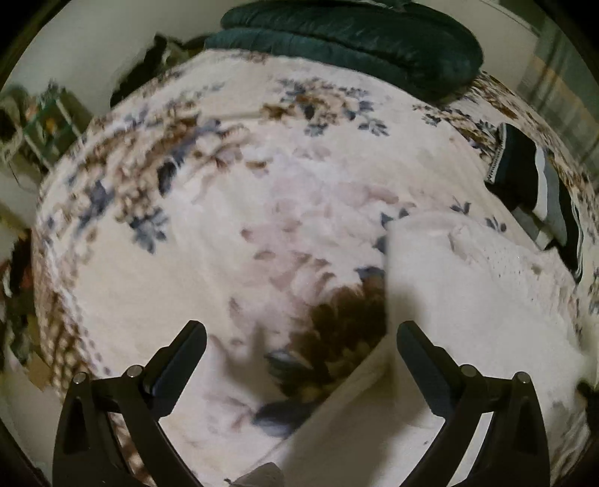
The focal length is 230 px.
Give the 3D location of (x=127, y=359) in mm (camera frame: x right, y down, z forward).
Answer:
(-156, 96, 144)

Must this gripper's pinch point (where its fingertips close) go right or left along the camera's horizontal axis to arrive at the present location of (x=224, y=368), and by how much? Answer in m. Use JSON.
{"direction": "left", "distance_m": 0.062}

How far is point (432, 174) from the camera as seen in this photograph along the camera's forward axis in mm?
253

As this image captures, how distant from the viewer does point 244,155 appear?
0.252m

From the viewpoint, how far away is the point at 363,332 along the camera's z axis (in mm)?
175

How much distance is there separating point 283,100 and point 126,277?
0.335 m

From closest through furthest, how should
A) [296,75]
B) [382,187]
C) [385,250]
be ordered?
[385,250]
[382,187]
[296,75]

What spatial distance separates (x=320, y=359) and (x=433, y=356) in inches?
4.27

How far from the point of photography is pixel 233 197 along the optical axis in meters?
0.226

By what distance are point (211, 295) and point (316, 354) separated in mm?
99

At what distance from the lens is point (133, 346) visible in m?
0.150

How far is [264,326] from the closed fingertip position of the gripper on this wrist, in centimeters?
5.8

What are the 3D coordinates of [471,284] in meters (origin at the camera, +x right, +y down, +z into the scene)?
(0.174, 0.033, 0.185)

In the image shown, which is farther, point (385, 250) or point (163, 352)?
point (385, 250)

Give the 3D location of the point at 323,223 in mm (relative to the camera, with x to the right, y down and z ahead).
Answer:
(21, -28, 215)

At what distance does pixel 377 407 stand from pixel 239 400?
0.359ft

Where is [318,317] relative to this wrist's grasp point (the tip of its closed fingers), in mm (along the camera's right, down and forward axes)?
(14, 17, 49)

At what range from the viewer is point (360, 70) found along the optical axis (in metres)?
0.380

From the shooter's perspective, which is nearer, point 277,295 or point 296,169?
point 277,295

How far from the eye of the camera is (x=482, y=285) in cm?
18.6

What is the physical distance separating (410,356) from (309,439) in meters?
0.118

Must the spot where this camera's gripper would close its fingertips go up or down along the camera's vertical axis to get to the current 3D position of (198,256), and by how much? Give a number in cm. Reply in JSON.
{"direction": "up", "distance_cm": 3.2}

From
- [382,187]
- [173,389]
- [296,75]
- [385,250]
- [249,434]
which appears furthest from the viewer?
[296,75]

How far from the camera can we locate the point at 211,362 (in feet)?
0.522

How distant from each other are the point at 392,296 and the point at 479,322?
4.26 inches

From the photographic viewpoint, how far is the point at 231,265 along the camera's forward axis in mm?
194
